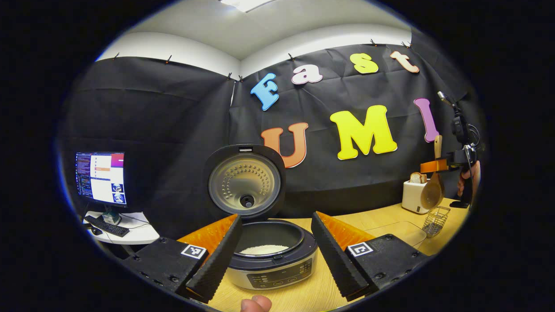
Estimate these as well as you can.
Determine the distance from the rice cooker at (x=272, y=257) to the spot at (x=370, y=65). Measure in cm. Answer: roughly 106 cm
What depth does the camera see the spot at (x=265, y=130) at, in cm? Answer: roughly 90 cm
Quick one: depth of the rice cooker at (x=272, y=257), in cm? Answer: roughly 17 cm
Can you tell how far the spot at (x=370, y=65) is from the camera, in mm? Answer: roughly 543 mm
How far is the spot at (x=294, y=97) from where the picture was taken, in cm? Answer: roughly 82 cm
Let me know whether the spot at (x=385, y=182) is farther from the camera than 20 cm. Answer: yep
